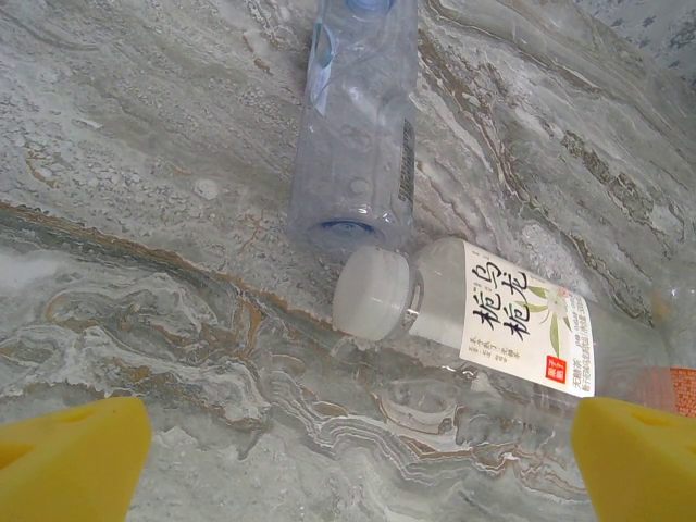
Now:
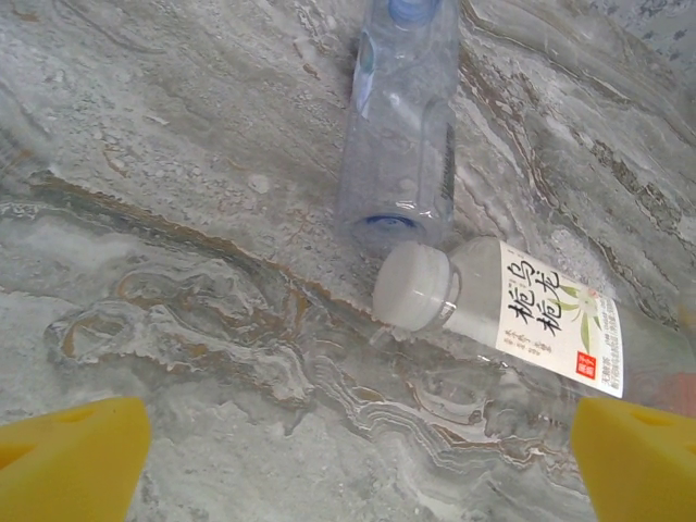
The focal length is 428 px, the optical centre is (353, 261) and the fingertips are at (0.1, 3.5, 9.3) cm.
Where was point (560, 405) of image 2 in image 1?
[533, 407]
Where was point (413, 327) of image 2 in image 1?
[374, 338]
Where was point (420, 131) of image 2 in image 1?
[382, 127]
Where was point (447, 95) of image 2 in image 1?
[409, 88]
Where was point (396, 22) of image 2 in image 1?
[354, 12]
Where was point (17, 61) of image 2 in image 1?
out of view
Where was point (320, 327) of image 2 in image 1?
[276, 341]
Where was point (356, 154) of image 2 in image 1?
[313, 154]
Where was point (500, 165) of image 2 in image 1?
[468, 160]
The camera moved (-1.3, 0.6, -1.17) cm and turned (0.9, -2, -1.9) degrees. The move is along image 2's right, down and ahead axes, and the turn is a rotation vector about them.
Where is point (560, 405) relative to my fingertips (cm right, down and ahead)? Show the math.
In image 1: (533, 407)
Lens distortion: small
Without the rotation = (533, 407) rotated by (-0.9, 2, 1.9) degrees = (547, 423)
Shift in y = 423 - 405 = 18 px
Pixels from centre = 423 - 261 = 162 px
Depth = (focal length * move down - pixels from centre * move ahead) / shift = (428 * 0.6 - 162 * (-1.17)) / 18 = (256.8 - (-189.54)) / 18 = 446.34 / 18 = 24.8 cm
Right of the camera = (x - centre x) * depth / focal length = (560 - 353) * 24.8 / 428 = 12.0 cm
Down from the camera = (y - centre y) * depth / focal length = (405 - 261) * 24.8 / 428 = 8.3 cm
From the fingertips = (right, down, depth) - fingertips = (12.0, 8.3, 24.8) - (0.1, 3.5, 9.3) = (11.9, 4.8, 15.5) cm
Between the fingers? no
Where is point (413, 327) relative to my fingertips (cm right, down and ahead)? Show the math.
In image 1: (374, 338)
Lens distortion: small
Without the rotation = (374, 338) rotated by (-0.9, 2, 1.9) degrees = (386, 346)
Shift in x = 386 - 413 = -27 px
Pixels from centre = 386 - 353 = 33 px
Depth = (focal length * move right - pixels from centre * move ahead) / shift = (428 * (-1.3) - 33 * (-1.17)) / (-27) = (-556.4 - (-38.61)) / (-27) = -517.79 / (-27) = 19.2 cm
Right of the camera = (x - centre x) * depth / focal length = (413 - 353) * 19.2 / 428 = 2.7 cm
Down from the camera = (y - centre y) * depth / focal length = (327 - 261) * 19.2 / 428 = 3.0 cm
From the fingertips = (right, down, depth) - fingertips = (2.7, 3.0, 19.2) - (0.1, 3.5, 9.3) = (2.6, -0.5, 9.9) cm
Between the fingers? no
